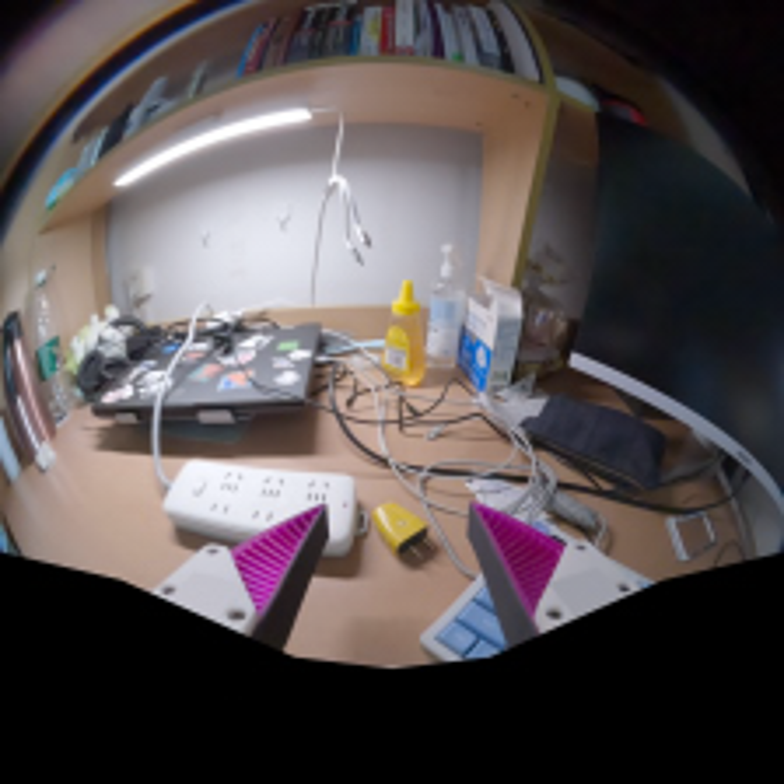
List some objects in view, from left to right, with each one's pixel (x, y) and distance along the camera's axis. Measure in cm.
white power strip: [225, 502], 22.1 cm
black laptop with stickers: [264, 369], 36.4 cm
yellow plug adapter: [400, 526], 22.5 cm
yellow glue bottle: [404, 358], 43.5 cm
clear plastic bottle: [446, 295], 45.4 cm
blue and white carton: [491, 327], 39.5 cm
black fabric pouch: [617, 446], 27.2 cm

